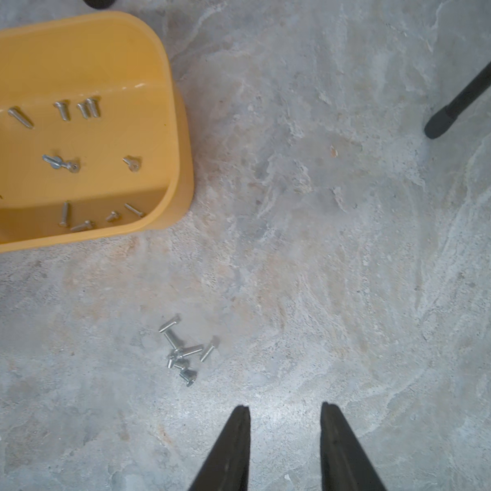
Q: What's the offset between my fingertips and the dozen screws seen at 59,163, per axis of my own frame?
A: 23.6 centimetres to the left / 4.4 centimetres up / 23.1 centimetres forward
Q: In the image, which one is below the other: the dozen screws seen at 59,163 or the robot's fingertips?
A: the robot's fingertips
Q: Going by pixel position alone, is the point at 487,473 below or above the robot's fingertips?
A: below
